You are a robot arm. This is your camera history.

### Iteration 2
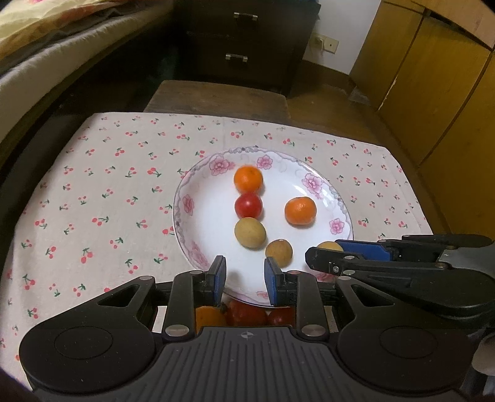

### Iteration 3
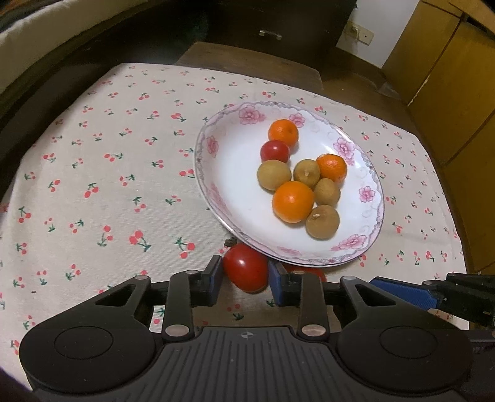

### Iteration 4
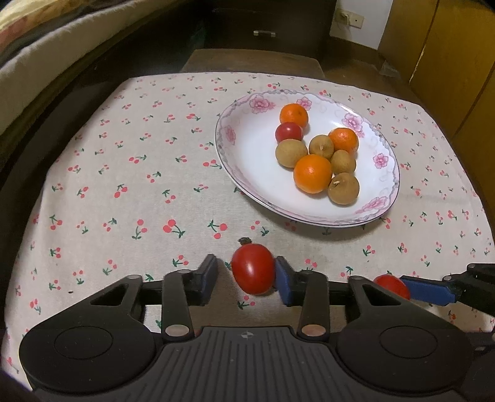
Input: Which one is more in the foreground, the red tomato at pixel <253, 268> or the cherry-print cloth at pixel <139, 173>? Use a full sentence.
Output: Comparing how far the red tomato at pixel <253, 268> and the cherry-print cloth at pixel <139, 173> are from the camera, the nearer is the red tomato.
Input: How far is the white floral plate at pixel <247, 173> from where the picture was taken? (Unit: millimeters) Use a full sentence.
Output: The camera sees the white floral plate at pixel <247, 173> at a depth of 204 millimeters.
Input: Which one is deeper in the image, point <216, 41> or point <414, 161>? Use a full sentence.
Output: Given point <414, 161> and point <216, 41>, the farther one from the lens is point <216, 41>.
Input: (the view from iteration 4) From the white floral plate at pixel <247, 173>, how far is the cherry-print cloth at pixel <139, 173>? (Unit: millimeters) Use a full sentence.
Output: Measured in 3D, the distance from the white floral plate at pixel <247, 173> to the cherry-print cloth at pixel <139, 173> is 107 millimeters.
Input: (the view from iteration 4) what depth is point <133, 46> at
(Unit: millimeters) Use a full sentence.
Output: The range from the camera to point <133, 46> is 343 millimeters.
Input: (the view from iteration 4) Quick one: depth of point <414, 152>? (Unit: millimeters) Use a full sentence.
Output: Judging by eye, point <414, 152> is 262 millimeters from the camera.
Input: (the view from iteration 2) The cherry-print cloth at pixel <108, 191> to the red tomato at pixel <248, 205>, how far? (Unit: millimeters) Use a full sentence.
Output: As the crow flies, the cherry-print cloth at pixel <108, 191> to the red tomato at pixel <248, 205> is 163 millimeters.
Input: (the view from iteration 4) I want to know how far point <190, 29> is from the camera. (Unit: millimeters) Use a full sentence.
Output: Measured from the camera, point <190, 29> is 654 millimeters away.
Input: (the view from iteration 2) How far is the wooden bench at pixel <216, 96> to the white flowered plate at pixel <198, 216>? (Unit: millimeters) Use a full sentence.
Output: Taking depth into account, the wooden bench at pixel <216, 96> and the white flowered plate at pixel <198, 216> are 304 millimeters apart.
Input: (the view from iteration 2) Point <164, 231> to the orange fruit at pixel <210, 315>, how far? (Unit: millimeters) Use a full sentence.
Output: The orange fruit at pixel <210, 315> lies at a distance from point <164, 231> of about 102 millimeters.
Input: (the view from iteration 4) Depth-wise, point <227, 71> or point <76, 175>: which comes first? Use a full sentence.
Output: Of point <227, 71> and point <76, 175>, the camera is closer to point <76, 175>.
